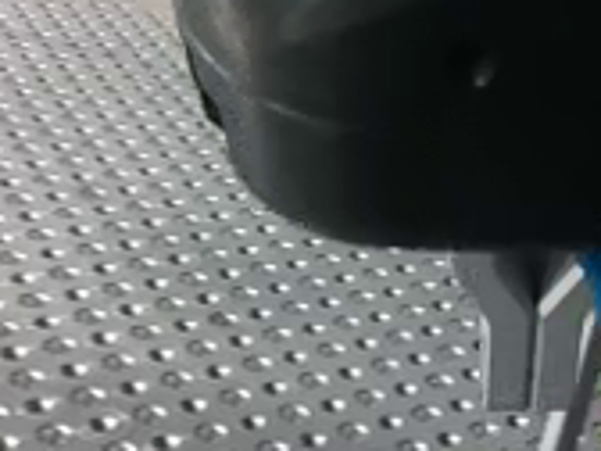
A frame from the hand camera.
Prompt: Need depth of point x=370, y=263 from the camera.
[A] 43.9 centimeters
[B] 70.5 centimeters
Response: [A] 43.9 centimeters

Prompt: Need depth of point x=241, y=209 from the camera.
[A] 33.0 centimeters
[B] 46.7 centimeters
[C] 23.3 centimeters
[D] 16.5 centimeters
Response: [B] 46.7 centimeters

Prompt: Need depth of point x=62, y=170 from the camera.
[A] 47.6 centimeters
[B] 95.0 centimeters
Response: [A] 47.6 centimeters

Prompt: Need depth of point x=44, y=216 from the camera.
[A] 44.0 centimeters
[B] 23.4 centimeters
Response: [A] 44.0 centimeters

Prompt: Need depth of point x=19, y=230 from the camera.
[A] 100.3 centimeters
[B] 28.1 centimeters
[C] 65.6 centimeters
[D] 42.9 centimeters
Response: [D] 42.9 centimeters

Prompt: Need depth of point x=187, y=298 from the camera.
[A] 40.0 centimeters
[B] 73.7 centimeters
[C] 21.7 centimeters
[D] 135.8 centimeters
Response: [A] 40.0 centimeters

